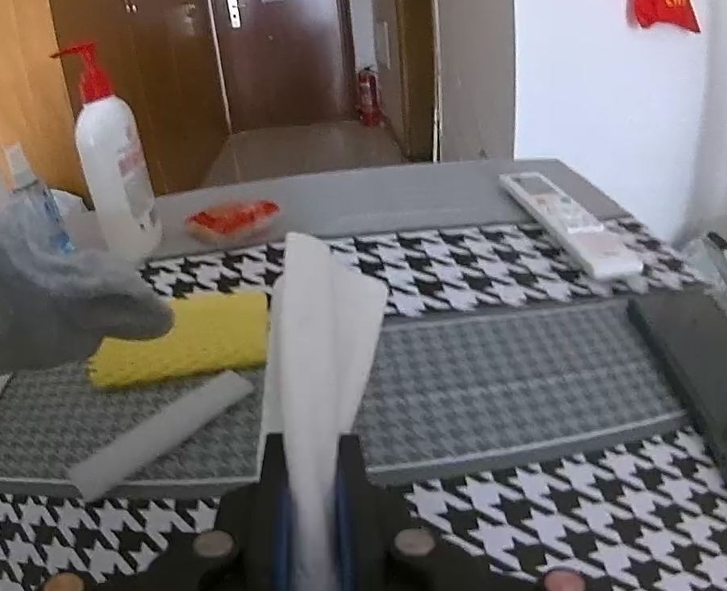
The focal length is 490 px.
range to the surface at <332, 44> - 3.4 m
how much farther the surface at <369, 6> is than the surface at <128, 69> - 1.6 m
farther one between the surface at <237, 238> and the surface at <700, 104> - The surface at <700, 104>
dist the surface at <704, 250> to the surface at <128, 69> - 2.2 m
